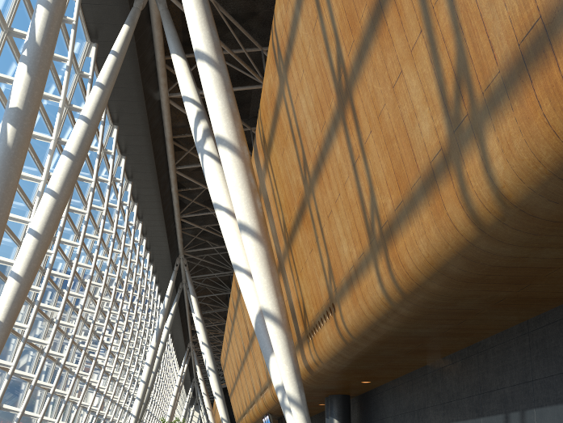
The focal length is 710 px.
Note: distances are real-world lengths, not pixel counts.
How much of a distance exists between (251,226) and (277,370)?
137 inches

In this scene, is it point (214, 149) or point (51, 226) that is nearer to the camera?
point (51, 226)

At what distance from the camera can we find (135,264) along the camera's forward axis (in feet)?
133

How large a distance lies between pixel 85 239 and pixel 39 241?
38.3ft

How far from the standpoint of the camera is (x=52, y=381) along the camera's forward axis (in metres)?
27.5

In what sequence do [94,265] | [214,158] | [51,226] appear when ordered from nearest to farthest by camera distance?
[51,226] < [214,158] < [94,265]

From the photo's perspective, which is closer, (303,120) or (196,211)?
(303,120)

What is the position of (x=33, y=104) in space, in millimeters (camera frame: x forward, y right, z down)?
(13750, -4613, -1947)

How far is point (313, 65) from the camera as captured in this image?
9075mm

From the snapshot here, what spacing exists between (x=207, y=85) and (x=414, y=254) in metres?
8.18

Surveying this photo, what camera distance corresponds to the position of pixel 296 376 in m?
13.6

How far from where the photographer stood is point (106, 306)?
34.8m

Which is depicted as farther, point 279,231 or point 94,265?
point 94,265

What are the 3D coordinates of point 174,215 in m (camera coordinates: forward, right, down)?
(38.80, -5.73, 0.24)

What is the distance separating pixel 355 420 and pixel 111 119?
50.9 feet

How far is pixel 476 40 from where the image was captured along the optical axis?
501 centimetres

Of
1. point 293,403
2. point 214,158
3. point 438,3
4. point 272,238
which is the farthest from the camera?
point 214,158

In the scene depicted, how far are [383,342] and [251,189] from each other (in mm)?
5034

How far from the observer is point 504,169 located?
4956 millimetres

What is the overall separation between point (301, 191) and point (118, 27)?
1313cm

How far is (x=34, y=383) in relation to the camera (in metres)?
21.6

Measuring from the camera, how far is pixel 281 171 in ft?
40.4

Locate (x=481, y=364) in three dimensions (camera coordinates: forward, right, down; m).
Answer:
(9.66, 2.78, 2.10)
